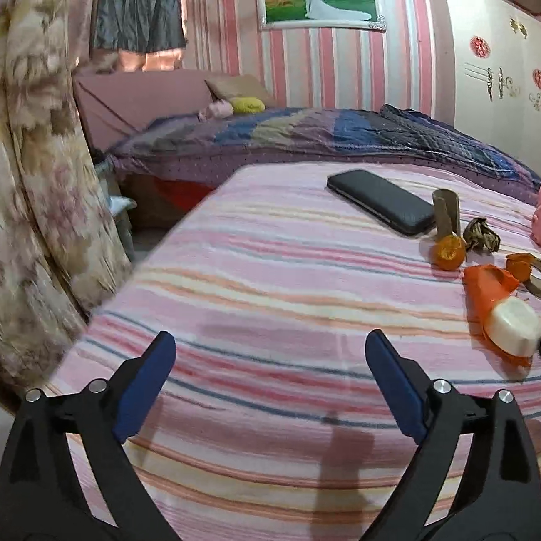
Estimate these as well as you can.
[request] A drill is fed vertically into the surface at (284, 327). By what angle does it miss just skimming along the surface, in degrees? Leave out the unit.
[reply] 90
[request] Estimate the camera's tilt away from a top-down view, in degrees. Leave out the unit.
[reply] 51
